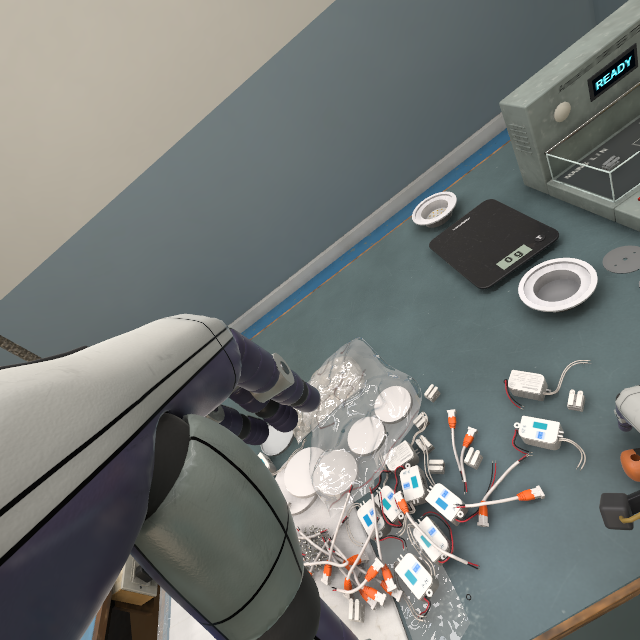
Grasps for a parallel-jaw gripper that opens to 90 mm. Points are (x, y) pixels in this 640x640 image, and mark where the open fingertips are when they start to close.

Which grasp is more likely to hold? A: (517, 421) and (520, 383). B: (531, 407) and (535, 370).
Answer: B

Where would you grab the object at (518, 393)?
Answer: [[526, 405], [528, 369]]

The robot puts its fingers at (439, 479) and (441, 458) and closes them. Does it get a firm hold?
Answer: Yes

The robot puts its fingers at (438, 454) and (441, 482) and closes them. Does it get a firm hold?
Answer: Yes

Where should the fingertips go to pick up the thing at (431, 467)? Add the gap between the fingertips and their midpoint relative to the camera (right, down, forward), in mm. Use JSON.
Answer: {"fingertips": [[437, 455], [438, 481]], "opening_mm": 38, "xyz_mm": [175, 221, 585]}

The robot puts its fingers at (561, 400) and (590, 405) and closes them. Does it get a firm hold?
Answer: Yes

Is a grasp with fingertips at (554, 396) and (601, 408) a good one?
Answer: Yes

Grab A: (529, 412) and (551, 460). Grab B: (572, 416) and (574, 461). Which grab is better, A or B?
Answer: A

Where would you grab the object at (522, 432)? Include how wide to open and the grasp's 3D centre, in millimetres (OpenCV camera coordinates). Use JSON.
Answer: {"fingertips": [[542, 456], [543, 415]], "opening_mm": 57, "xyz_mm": [300, 155, 530]}

